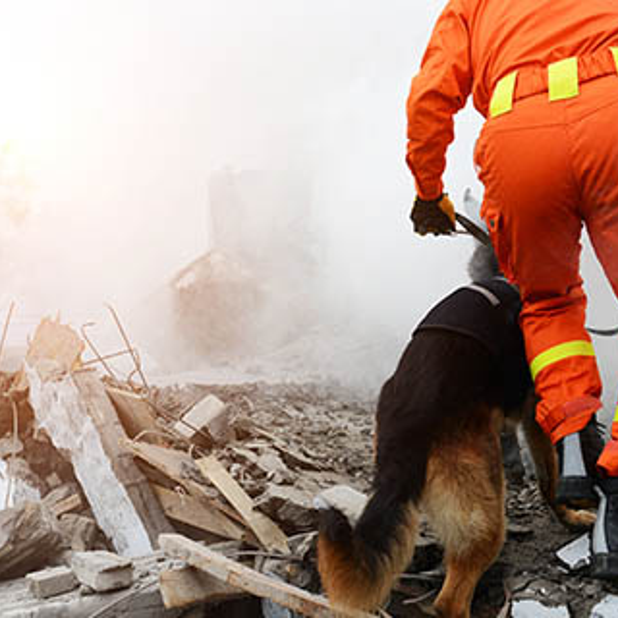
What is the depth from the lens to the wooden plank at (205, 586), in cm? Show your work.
Edges: (164, 607), (241, 590)
Real span across the view ~ 26.5 cm
Span in the image = sqrt((241 - 164)**2 + (607 - 590)**2) = 79 px
Focal length ~ 640 px
Distance from the camera = focal length * real span / span in the image = 640 * 26.5 / 79 = 214.7 cm
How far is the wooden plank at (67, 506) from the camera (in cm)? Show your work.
Edges: (49, 511), (83, 500)
Real span across the view ~ 18.9 cm
Span in the image = sqrt((83 - 49)**2 + (511 - 500)**2) = 36 px
Distance from the camera = focal length * real span / span in the image = 640 * 18.9 / 36 = 336.0 cm
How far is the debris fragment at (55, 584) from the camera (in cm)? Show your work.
Edges: (28, 589), (76, 576)
Real span across the view ~ 18.0 cm
Span in the image = sqrt((76 - 28)**2 + (589 - 576)**2) = 50 px
Distance from the camera = focal length * real span / span in the image = 640 * 18.0 / 50 = 230.4 cm
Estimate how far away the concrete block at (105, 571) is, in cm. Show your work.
Edges: (70, 567), (134, 567)
Real span across the view ~ 22.4 cm
Span in the image = 134 - 70 = 64 px
Distance from the camera = focal length * real span / span in the image = 640 * 22.4 / 64 = 224.0 cm
